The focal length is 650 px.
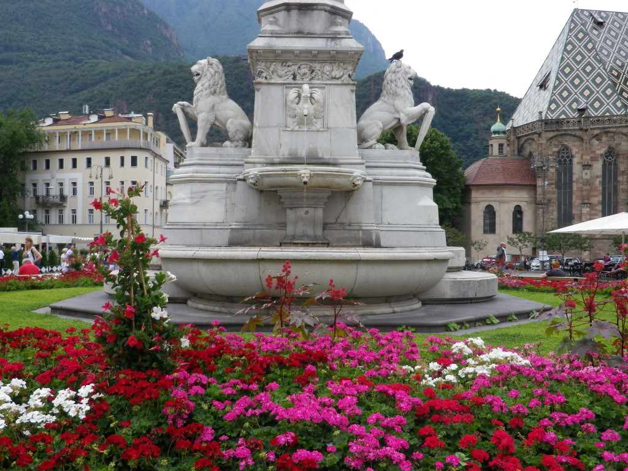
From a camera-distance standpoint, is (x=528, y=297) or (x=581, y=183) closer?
(x=528, y=297)

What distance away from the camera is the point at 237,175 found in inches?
421

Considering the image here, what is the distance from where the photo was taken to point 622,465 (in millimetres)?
3723

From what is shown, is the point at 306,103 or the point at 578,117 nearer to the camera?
the point at 306,103

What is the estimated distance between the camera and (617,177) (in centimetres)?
6244

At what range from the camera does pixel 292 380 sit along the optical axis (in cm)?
495

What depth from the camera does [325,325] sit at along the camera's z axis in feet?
20.6

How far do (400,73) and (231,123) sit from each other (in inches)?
121

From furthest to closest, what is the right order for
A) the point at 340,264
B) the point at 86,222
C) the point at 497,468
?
the point at 86,222 > the point at 340,264 > the point at 497,468

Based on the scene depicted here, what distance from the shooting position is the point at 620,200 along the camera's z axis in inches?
2429

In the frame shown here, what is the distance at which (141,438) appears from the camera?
374 centimetres

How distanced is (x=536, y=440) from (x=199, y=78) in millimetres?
9169

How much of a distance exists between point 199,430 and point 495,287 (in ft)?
27.7

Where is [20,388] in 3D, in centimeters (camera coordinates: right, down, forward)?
(-210, 110, 468)

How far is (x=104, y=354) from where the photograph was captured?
4.83 m

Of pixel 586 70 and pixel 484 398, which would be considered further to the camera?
pixel 586 70

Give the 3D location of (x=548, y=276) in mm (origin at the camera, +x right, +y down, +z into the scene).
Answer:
(6957, 1209, 19391)

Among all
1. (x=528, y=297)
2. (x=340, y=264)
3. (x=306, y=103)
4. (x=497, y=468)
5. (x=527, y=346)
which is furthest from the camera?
(x=528, y=297)

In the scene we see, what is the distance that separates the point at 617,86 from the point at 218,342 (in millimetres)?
68028

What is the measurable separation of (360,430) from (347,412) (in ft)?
1.00

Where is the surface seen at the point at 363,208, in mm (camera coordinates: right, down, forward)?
(796, -430, 10539)

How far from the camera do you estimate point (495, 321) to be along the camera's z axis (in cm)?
947

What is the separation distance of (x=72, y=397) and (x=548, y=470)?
3.02 m
